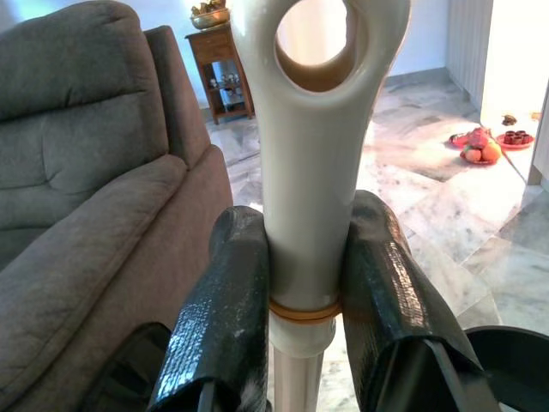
Find the distance between pixel <340, 301> and the camera.
8.8 centimetres.
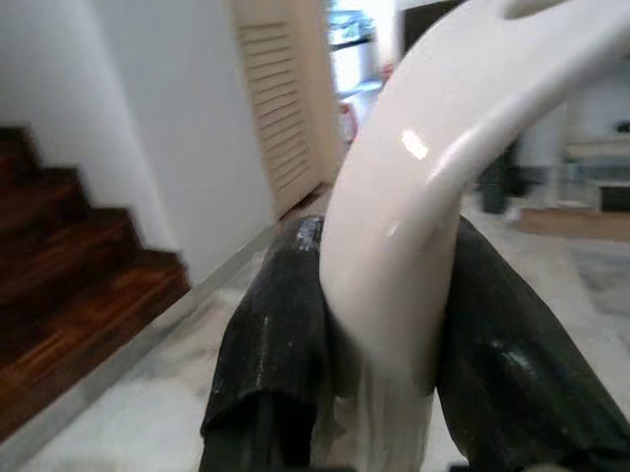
Find the distance between pixel <406, 410> and the camera.
7.2 centimetres.
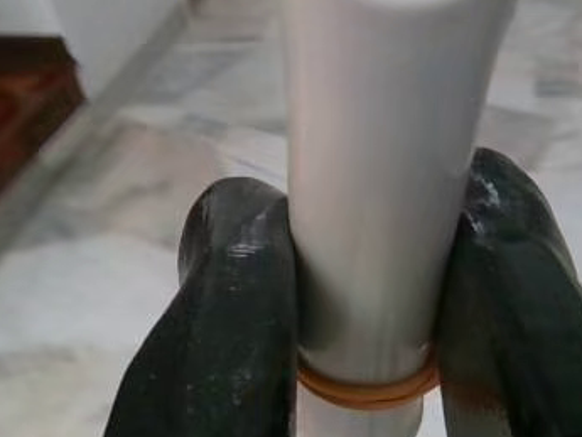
Find the distance between pixel <341, 103> and the camera.
6.6 centimetres.
